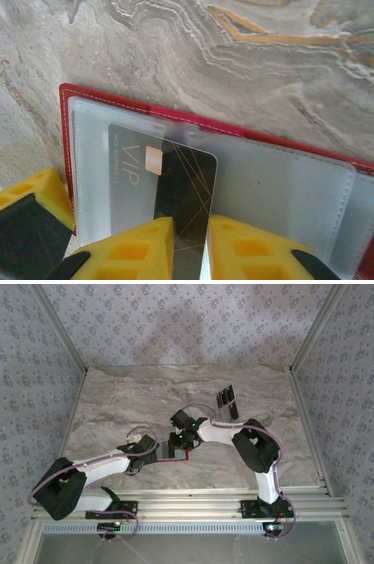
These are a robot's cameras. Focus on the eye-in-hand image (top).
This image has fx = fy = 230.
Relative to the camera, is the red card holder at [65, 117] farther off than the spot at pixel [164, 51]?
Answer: Yes.
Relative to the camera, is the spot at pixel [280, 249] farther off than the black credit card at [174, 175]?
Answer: No.
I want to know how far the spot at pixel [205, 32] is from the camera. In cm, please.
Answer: 8.3 centimetres.
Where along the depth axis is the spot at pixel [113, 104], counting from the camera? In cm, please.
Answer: 11.2 centimetres.
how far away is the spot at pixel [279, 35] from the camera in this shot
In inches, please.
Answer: 2.8 inches.
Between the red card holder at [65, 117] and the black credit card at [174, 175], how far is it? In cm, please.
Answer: 8.0 centimetres.
